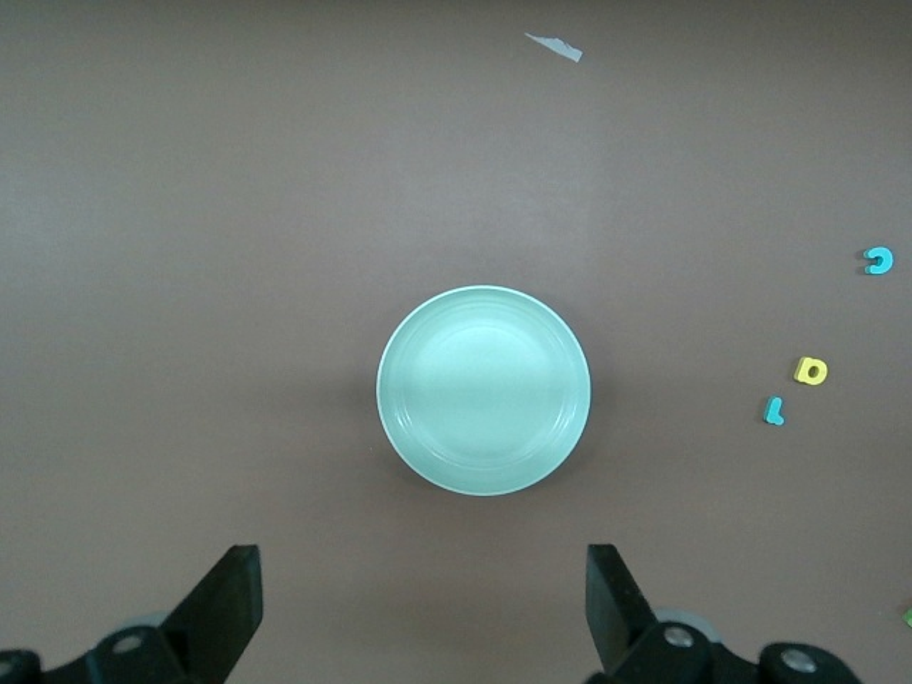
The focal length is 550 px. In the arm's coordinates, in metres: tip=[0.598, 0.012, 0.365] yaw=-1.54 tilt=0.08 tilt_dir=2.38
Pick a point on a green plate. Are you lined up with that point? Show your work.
Green plate: pixel (482, 376)
Going straight down, the gripper lands at: (470, 359)
Gap right in the image ≈ 0.011 m
Gap up in the image ≈ -0.017 m
Image right, in the arm's axes = (cos(yaw), sin(yaw)) = (cos(-1.54), sin(-1.54)) = (0.031, -1.000)
Image up, in the arm's axes = (-sin(yaw), cos(yaw)) = (1.000, 0.031)
Move = gap right × image right + gap up × image up = 0.011 × (0.031, -1.000) + (-0.017) × (1.000, 0.031) = (-0.017, -0.012) m
New position = tip + move = (0.598, 0.012) + (-0.017, -0.012) = (0.581, 0.000) m
Distance to move = √((-0.017)² + (-0.012)²) = 0.021 m
Lined up (within 0.02 m)? 0.021 ≥ 0.02, so no
